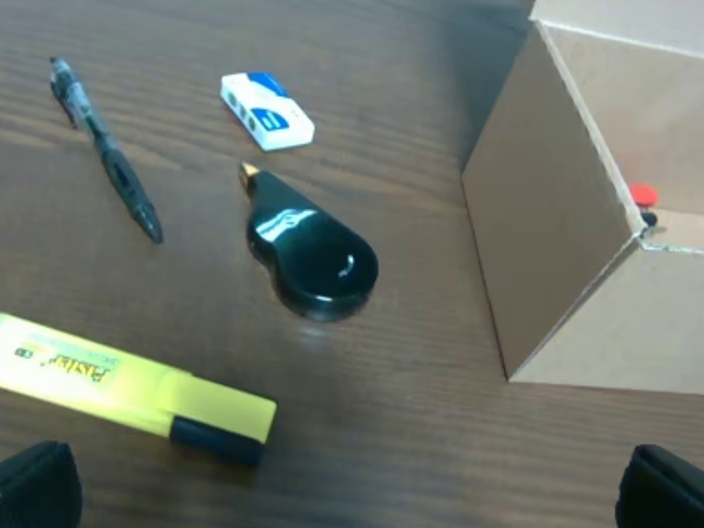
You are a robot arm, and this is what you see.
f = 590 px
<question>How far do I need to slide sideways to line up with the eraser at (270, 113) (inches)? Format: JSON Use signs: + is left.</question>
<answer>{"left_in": 1.6}</answer>
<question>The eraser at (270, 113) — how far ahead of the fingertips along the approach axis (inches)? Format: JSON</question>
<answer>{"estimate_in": 9.9}</answer>
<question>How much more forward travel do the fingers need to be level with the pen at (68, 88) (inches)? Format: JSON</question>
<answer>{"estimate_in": 9.7}</answer>
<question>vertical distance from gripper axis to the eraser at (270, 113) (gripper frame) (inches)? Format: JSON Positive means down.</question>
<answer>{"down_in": -0.3}</answer>
